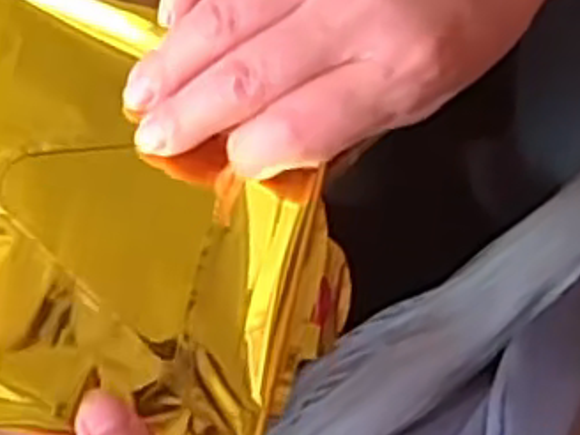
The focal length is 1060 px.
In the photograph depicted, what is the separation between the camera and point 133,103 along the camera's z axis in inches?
13.13

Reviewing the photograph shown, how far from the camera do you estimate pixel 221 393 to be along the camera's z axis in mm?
327

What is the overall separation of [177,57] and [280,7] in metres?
0.04

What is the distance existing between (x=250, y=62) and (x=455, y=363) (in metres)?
0.30

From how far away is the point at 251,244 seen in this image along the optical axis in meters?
0.34

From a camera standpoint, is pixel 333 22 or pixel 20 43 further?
pixel 20 43

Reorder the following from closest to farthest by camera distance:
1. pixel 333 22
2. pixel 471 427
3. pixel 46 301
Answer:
pixel 333 22 → pixel 46 301 → pixel 471 427

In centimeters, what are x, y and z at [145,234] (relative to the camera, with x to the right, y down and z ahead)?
(-4.6, 0.5, 33.7)

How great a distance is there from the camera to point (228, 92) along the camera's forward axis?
0.984ft

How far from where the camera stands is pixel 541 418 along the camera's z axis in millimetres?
456

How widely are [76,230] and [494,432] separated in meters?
0.24

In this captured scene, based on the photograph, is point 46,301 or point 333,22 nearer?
point 333,22

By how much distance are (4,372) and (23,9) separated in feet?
0.39

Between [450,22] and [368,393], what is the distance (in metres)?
0.29

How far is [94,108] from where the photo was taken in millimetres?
340

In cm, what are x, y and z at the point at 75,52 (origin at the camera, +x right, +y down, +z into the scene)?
(-7.0, -5.4, 34.1)

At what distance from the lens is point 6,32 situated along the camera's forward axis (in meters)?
0.34

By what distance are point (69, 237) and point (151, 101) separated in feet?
0.16

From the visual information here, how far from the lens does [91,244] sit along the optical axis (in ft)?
1.09

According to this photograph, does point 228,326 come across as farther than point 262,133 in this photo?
Yes

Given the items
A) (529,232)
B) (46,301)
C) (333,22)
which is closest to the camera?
(333,22)

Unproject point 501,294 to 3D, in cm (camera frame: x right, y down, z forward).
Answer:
(11.1, 4.0, 57.3)

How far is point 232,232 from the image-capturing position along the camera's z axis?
34.3 centimetres
